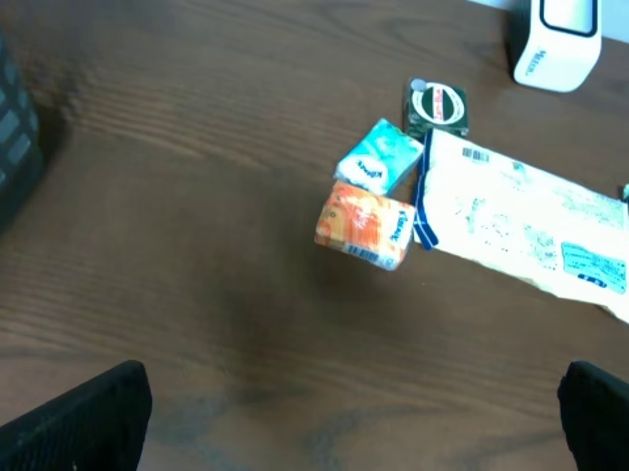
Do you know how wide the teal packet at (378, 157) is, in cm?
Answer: 5.0 cm or so.
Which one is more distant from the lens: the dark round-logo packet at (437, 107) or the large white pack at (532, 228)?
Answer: The dark round-logo packet is further away.
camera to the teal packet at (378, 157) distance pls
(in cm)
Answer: About 37.5 cm from the camera.
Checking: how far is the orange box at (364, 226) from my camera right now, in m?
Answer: It's roughly 0.345 m from the lens.
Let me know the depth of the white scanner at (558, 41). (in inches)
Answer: It's about 18.2 in away.
